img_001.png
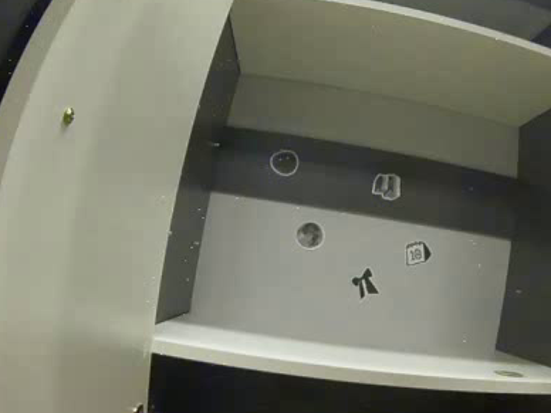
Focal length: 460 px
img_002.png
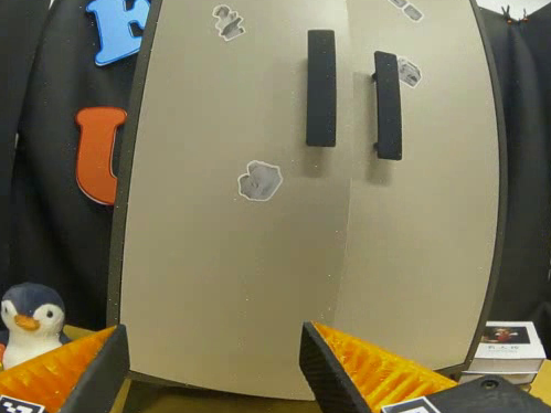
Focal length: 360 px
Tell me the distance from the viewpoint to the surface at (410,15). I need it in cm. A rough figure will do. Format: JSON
{"value_cm": 38}
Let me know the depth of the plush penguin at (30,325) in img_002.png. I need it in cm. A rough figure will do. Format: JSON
{"value_cm": 39}
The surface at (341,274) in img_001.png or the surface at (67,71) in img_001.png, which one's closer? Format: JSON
{"value": "surface at (67,71) in img_001.png"}
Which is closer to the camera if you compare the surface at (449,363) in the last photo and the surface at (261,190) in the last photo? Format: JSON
{"value": "surface at (261,190) in the last photo"}
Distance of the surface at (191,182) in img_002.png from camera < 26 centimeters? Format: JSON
{"value": false}
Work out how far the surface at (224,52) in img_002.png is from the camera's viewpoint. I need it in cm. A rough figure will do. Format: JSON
{"value_cm": 35}
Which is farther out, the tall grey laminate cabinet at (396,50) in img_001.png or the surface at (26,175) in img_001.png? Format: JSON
{"value": "tall grey laminate cabinet at (396,50) in img_001.png"}
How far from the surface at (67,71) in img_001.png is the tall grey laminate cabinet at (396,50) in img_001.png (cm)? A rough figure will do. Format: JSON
{"value_cm": 47}
